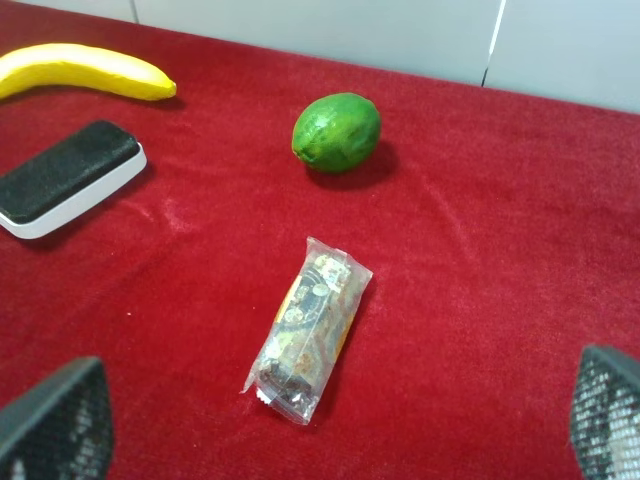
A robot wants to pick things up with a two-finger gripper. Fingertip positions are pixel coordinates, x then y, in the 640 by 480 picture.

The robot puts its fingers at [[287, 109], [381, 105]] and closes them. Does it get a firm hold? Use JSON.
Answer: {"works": false, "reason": "slips"}

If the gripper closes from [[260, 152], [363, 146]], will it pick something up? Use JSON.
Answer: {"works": false, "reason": "finger_hits_object"}

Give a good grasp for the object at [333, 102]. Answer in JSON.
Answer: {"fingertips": [[286, 144], [383, 128]]}

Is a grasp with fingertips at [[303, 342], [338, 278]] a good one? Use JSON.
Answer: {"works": false, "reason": "too_narrow"}

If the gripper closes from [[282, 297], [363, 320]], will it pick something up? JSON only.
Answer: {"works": true}

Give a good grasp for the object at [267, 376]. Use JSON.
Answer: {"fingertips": [[272, 310], [359, 346]]}

